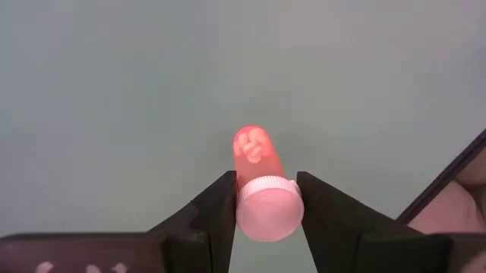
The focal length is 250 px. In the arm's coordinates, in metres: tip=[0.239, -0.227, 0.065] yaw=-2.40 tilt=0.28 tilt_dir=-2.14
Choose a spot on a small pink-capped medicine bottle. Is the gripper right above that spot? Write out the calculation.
Small pink-capped medicine bottle: at (270, 204)
Where the gripper would land: (267, 181)
Gap right in the picture: about -0.006 m
Gap up in the picture: about 0.002 m
Picture right, in the arm's axes = (cos(yaw), sin(yaw)) = (cos(-2.40), sin(-2.40)) = (-0.737, -0.675)
Picture up, in the arm's axes = (-sin(yaw), cos(yaw)) = (0.675, -0.737)
Move = gap right * picture right + gap up * picture up = -0.006 * (-0.737, -0.675) + 0.002 * (0.675, -0.737) = (0.006, 0.003) m
Target = tip + move = (0.239, -0.227) + (0.006, 0.003) = (0.245, -0.224) m
Length of the move = sqrt(0.006^2 + 0.003^2) = 0.007 m
Lined up (within 0.02 m)? 0.007 < 0.02, so yes
